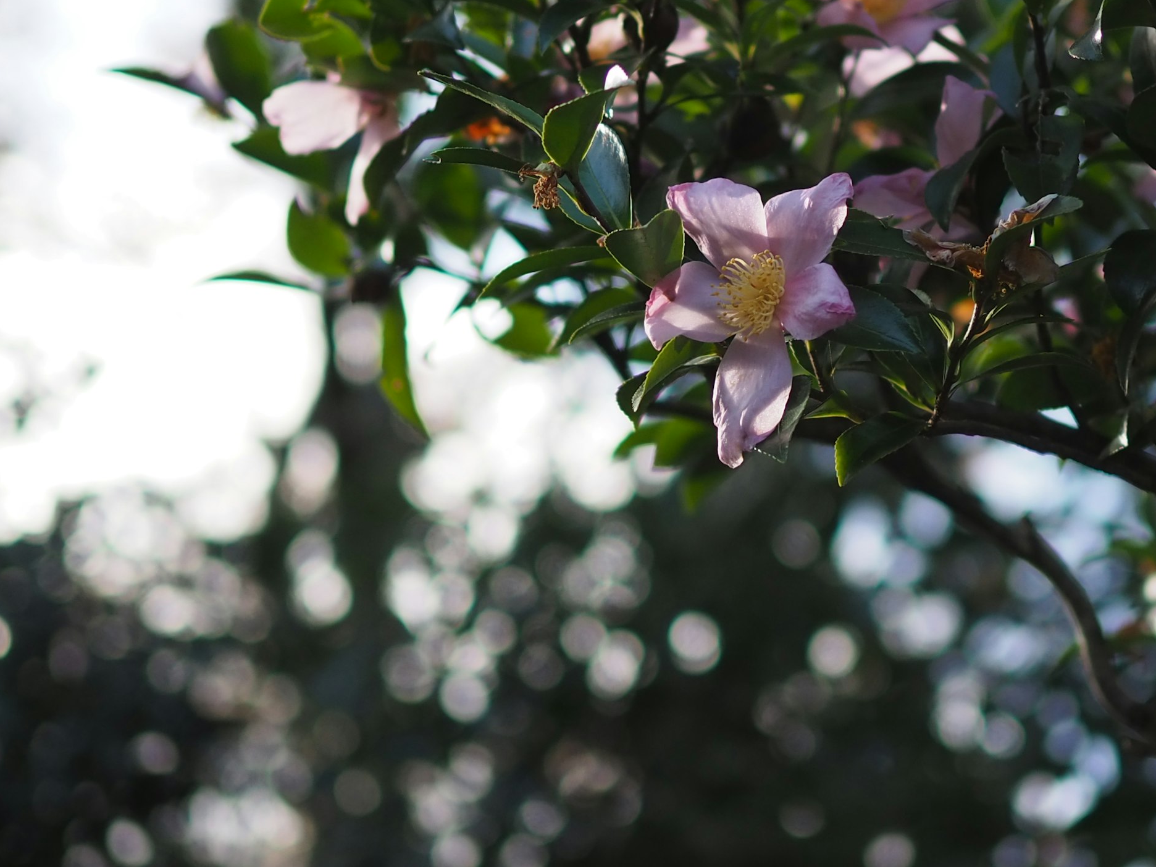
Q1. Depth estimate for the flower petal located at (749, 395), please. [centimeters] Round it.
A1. 51

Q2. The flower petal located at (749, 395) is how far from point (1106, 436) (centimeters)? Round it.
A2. 11

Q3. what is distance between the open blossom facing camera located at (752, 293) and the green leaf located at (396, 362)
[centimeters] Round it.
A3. 16

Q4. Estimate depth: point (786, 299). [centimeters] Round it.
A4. 51

